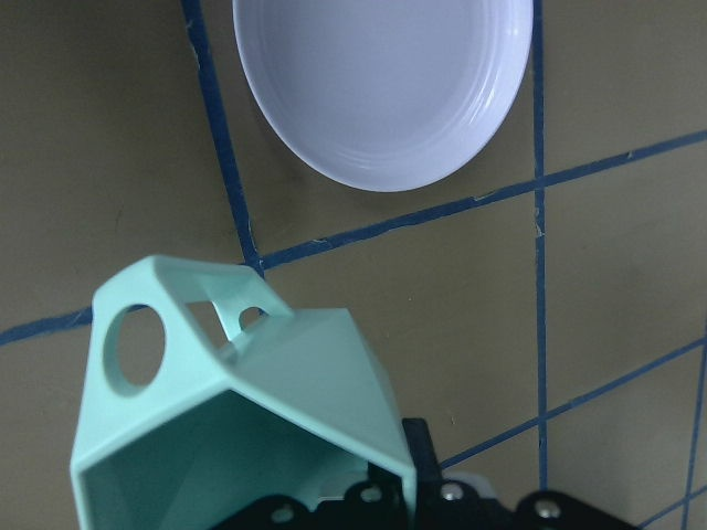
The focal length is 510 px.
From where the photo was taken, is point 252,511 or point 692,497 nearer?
point 252,511

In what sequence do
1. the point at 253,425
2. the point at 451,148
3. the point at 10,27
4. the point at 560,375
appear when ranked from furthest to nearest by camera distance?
the point at 560,375 > the point at 451,148 > the point at 10,27 > the point at 253,425

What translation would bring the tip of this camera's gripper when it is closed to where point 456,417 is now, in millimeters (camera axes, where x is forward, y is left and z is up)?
(303, -78, -79)

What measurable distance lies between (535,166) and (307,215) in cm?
19.5

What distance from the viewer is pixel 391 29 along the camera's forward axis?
328 mm

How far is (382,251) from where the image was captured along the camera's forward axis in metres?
0.38

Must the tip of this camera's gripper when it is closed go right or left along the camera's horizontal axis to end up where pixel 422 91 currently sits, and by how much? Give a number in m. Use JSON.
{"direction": "right", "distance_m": 0.032}

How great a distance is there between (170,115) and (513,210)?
26.8 centimetres

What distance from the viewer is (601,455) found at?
22.64 inches

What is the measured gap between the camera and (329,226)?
355mm

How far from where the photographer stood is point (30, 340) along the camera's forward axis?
298 millimetres

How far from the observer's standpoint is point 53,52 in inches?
10.29

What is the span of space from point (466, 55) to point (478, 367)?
10.16 inches

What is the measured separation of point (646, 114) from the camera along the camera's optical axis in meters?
0.45

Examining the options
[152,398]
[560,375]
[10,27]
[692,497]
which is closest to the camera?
[152,398]

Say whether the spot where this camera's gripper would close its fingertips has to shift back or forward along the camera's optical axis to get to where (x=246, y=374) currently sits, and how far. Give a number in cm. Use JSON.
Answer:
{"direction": "back", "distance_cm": 3.6}

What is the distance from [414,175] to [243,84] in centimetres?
12.3

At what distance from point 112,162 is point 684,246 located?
530mm

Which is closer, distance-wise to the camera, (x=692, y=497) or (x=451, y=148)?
(x=451, y=148)

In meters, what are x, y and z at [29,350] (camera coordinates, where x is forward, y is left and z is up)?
(0.300, 0.192, -0.049)

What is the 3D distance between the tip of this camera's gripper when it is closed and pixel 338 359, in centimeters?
3.5

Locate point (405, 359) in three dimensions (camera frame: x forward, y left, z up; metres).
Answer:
(0.419, -0.040, -0.076)

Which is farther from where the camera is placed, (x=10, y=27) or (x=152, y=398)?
(x=10, y=27)

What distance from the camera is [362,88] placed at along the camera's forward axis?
33.1 centimetres

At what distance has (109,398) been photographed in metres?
0.14

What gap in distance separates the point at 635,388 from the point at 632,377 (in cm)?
1.9

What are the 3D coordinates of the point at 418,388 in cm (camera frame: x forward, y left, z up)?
(43.4, -5.2, -10.3)
